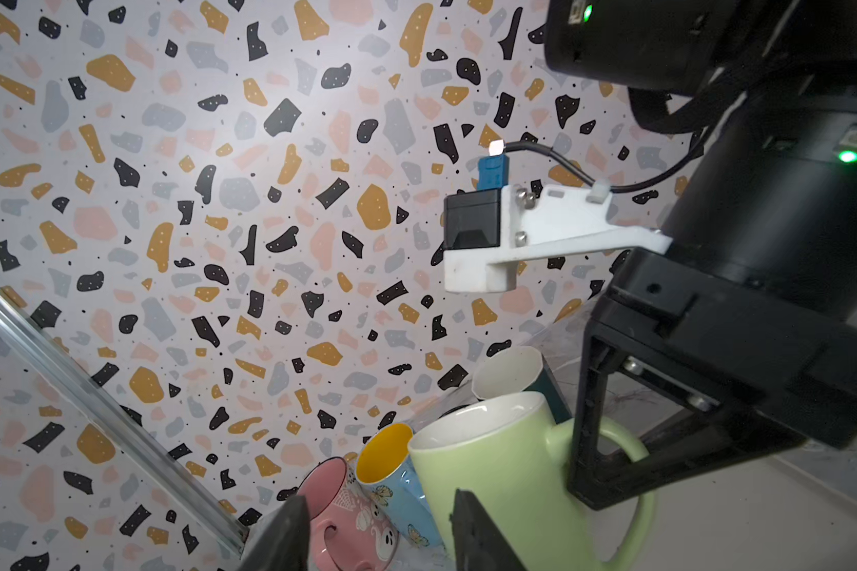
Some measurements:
Question: The blue mug at column 406, row 497 is on the left or the right of the end effector?
Answer: Relative to the end effector, the blue mug at column 406, row 497 falls on the right.

Question: How far must the end effector move forward until its tips are level with the blue mug at column 406, row 497?
Answer: The approach-axis offset between the TCP and the blue mug at column 406, row 497 is 190 mm.

Question: Where is the pink mug at column 352, row 534 left-right relative to the gripper fingers, and how far?
Answer: To be in line with the pink mug at column 352, row 534, the fingertips should slide 31 mm to the left.

Question: In the wrist-mounted camera's picture, how far above or below the tool's aim does the pink mug at column 352, row 534 appear?
Answer: Aligning the fingers with the pink mug at column 352, row 534, as seen in the wrist camera, takes a vertical move of 296 mm down.

Question: How far do I need to slide sideways to line up with the green mug at column 495, row 450?
Answer: Compared with the fingertips, the green mug at column 495, row 450 sits off to the side by 55 mm to the right.

Question: Tool tip moves 110 mm along its heading. Still short of the pink mug at column 352, row 534 afterwards? (Y/N)
Answer: Y

